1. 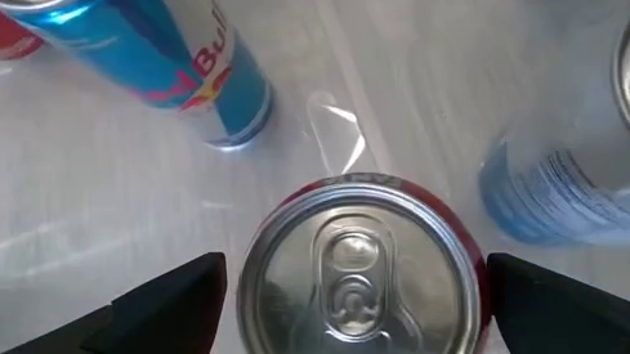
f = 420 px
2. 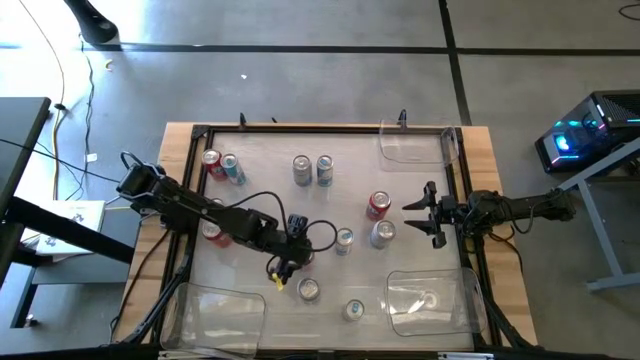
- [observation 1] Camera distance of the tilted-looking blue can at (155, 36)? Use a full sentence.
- Seen from the camera, the tilted-looking blue can at (155, 36) lies at a depth of 5.2 inches.
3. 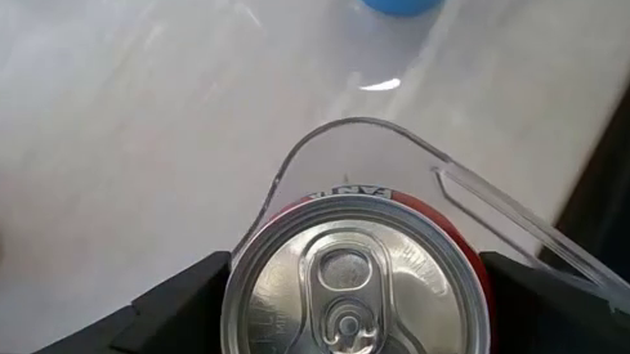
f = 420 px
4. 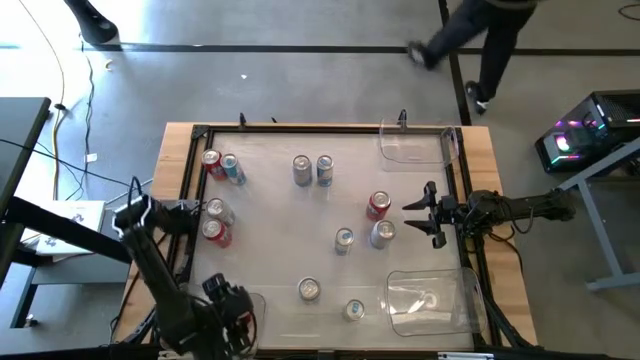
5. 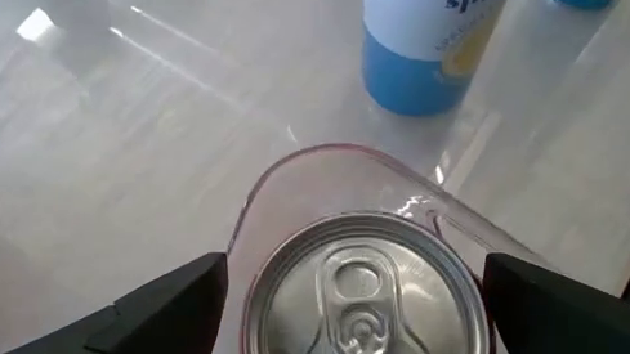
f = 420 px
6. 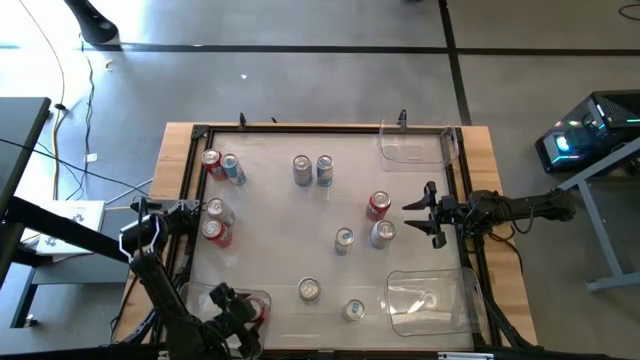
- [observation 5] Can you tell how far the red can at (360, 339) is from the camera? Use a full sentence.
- The depth of the red can at (360, 339) is 3.5 inches.
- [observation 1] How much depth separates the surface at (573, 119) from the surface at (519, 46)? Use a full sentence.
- The depth gap between the surface at (573, 119) and the farther surface at (519, 46) is 4.7 inches.
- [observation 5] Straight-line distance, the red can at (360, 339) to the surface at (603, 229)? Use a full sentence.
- The actual distance between the red can at (360, 339) and the surface at (603, 229) is close to 7.8 inches.
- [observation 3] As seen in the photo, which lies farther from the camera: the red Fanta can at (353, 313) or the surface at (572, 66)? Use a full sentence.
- Between the red Fanta can at (353, 313) and the surface at (572, 66), the object deeper in the scene is the surface at (572, 66).
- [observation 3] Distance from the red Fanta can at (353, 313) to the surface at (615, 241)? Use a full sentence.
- As the crow flies, the surface at (615, 241) to the red Fanta can at (353, 313) is 9.4 inches.
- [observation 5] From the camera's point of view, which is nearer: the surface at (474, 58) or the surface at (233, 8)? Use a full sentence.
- Between the surface at (474, 58) and the surface at (233, 8), the one closer to the camera is the surface at (474, 58).
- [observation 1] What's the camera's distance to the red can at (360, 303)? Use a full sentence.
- Measured from the camera, the red can at (360, 303) is 3.5 inches away.
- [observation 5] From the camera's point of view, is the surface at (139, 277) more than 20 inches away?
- No.
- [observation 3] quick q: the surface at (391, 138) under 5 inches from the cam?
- No.
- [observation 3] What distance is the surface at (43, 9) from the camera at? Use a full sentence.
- From the look of it, the surface at (43, 9) is 10.9 inches from the camera.
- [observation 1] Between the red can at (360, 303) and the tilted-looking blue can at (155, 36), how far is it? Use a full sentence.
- The red can at (360, 303) lies at a distance from the tilted-looking blue can at (155, 36) of about 4.0 inches.
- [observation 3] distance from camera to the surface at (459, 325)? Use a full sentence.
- The z-distance from the camera to the surface at (459, 325) is 3.3 inches.
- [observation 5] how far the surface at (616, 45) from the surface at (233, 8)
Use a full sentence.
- A string stretched from the surface at (616, 45) to the surface at (233, 8) would measure 10.0 inches.
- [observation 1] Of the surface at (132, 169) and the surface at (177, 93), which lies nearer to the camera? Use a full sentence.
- Weighing the surface at (132, 169) against the surface at (177, 93) for camera distance, the nearer is the surface at (177, 93).
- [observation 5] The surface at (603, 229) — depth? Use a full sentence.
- The surface at (603, 229) sits 8.7 inches from the camera.
